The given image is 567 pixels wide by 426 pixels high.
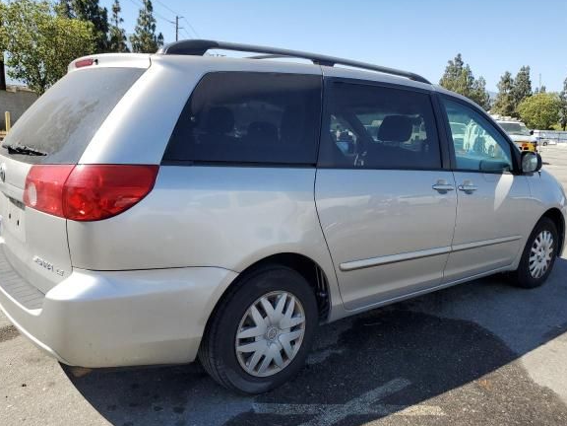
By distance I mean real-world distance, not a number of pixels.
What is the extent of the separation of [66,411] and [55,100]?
1.71 m

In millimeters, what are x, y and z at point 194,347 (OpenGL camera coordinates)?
(-444, -670, -2501)

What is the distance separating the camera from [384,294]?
3384 mm

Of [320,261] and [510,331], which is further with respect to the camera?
[510,331]

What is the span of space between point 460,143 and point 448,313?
1385 mm

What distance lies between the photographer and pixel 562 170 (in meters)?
19.7

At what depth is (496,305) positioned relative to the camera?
14.2 feet

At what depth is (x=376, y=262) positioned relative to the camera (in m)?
3.19

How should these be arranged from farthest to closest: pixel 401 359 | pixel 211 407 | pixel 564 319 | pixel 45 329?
pixel 564 319, pixel 401 359, pixel 211 407, pixel 45 329

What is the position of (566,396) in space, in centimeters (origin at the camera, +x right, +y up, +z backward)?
(166, -108, -291)

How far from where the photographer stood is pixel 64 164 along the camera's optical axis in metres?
2.29

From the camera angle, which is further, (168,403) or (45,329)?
(168,403)

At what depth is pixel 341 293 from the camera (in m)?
3.08

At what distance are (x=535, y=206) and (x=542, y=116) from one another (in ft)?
257

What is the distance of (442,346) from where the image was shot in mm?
3506

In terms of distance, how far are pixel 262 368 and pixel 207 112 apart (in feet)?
4.63

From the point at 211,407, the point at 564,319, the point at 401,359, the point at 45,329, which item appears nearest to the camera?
the point at 45,329

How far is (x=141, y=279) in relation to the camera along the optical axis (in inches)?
89.2

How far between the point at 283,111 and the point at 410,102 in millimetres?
1219

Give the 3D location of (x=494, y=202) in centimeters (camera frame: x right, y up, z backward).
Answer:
(169, 8, -401)

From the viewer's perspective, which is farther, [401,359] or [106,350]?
[401,359]

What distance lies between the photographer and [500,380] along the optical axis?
10.1ft

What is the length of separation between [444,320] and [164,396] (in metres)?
2.27
